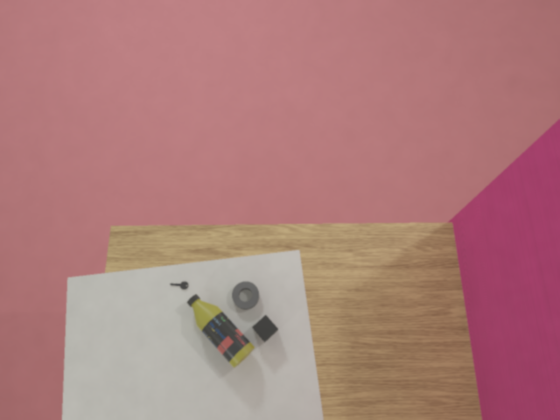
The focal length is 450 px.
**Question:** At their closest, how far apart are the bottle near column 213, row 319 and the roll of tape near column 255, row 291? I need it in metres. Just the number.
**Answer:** 0.034

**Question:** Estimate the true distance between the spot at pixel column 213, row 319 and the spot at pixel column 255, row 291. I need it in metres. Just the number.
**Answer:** 0.120

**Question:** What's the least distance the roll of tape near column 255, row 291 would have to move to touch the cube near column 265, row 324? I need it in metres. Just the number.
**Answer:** 0.037

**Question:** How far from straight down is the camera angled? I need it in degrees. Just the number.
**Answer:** 20

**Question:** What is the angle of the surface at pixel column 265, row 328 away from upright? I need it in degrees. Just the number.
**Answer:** 90

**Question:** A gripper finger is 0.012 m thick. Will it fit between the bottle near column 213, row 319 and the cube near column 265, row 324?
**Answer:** yes

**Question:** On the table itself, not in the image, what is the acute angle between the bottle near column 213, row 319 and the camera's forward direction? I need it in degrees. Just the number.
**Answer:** 44

